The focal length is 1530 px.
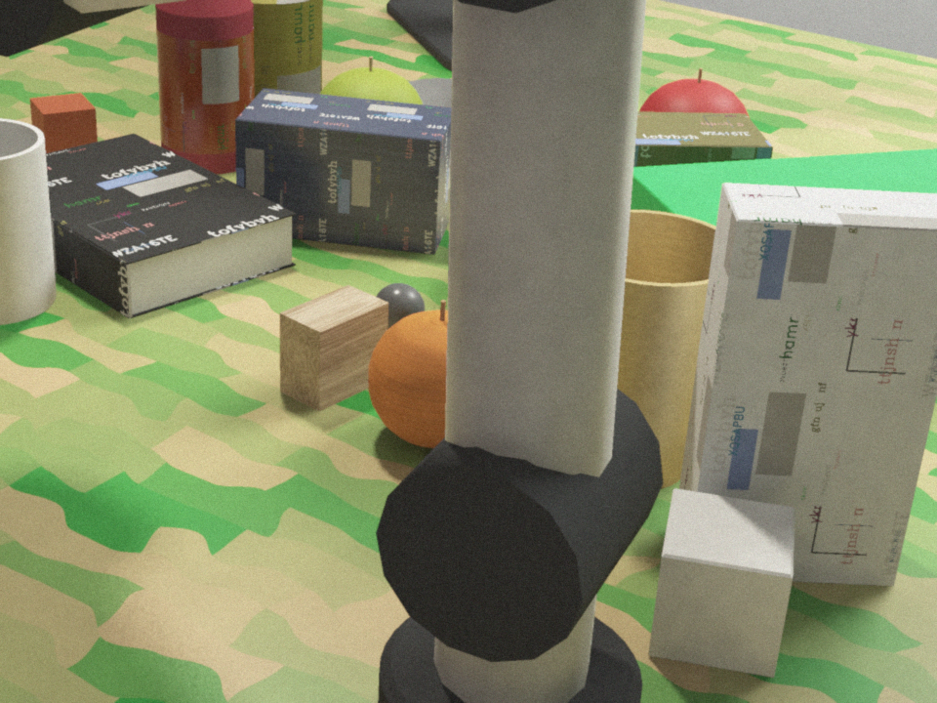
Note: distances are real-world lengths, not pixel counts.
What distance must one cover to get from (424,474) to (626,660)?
0.419 ft

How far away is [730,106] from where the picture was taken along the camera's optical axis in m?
1.044

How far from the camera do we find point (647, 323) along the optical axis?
67.5cm

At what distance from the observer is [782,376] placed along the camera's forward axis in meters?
0.622

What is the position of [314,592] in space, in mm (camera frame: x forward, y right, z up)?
(645, -65, -102)

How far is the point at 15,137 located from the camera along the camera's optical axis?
858mm

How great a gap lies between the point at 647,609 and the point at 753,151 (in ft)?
1.282

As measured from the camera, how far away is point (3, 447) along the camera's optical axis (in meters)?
0.732

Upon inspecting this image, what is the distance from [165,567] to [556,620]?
23.0 centimetres

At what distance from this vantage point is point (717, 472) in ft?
2.111

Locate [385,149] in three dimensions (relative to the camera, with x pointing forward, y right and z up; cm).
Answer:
(93.2, -5.1, 12.3)

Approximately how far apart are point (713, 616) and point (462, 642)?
137 millimetres

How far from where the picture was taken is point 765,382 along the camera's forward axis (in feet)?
2.045

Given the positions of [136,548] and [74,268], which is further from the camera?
[74,268]

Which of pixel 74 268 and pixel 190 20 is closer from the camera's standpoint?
pixel 74 268

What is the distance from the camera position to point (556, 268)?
45.5 cm

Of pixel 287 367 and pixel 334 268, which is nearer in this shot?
pixel 287 367

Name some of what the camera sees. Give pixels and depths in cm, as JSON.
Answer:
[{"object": "cube", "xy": [723, 583], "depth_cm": 59.5}, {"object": "box", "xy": [349, 167], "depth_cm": 94.1}]
